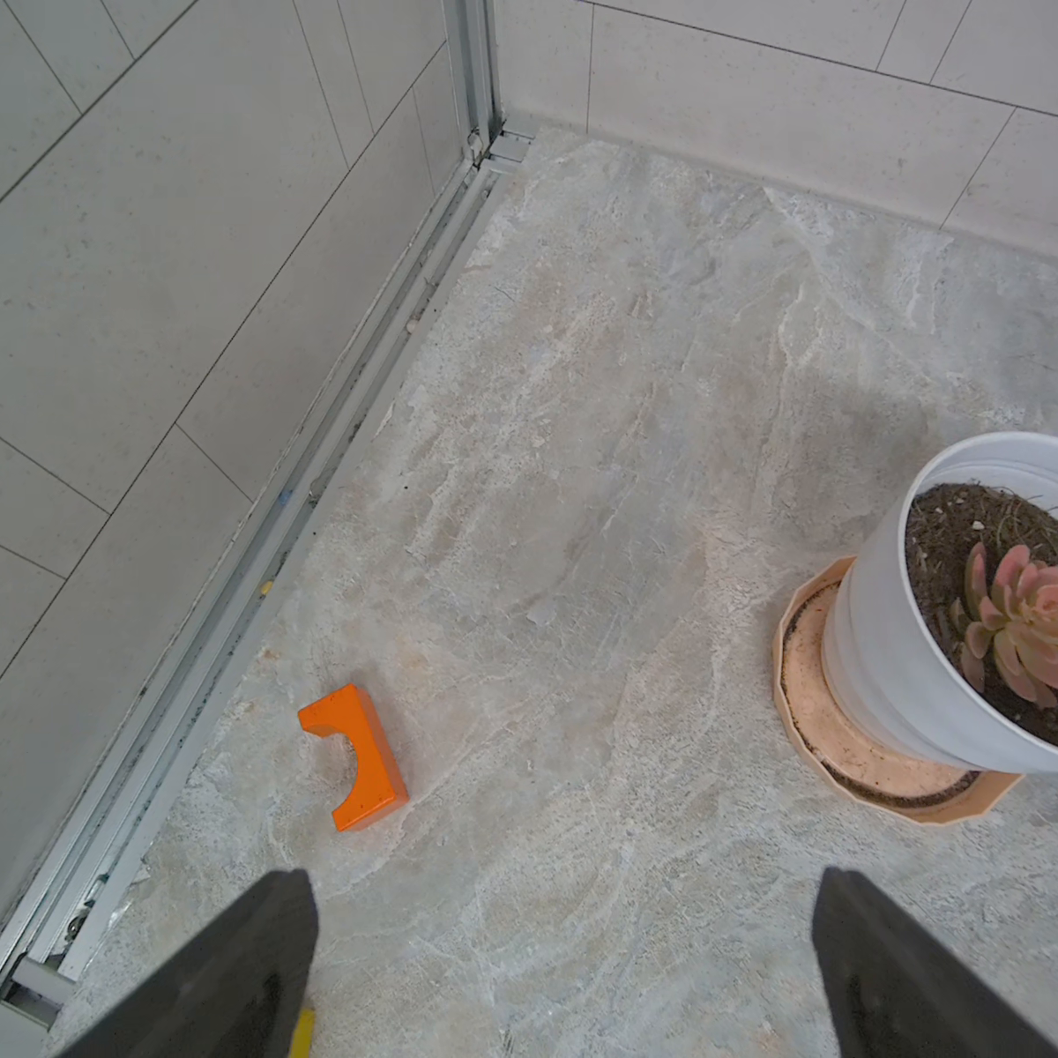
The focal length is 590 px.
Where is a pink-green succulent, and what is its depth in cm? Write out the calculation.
Location: (1017, 622)
Opposite edges: (1008, 687), (1040, 561)
Size in the image = √((1040 − 1008)² + (687 − 561)²) = 130 px
Real size ≈ 5.6 cm
Depth = focal length × real size ÷ size in the image = 590 × 5.6 ÷ 130 = 25.4 cm
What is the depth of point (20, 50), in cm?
21.3
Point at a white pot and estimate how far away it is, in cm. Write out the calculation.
Location: (899, 689)
Opposite edges: (1036, 435), (1036, 771)
Size in the image = 771 − 435 = 336 px
Real size ≈ 13.4 cm
Depth = focal length × real size ÷ size in the image = 590 × 13.4 ÷ 336 = 23.5 cm
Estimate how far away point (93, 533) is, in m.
0.30
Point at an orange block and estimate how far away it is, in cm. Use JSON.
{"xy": [340, 714], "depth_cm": 28.9}
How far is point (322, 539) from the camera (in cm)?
35.8
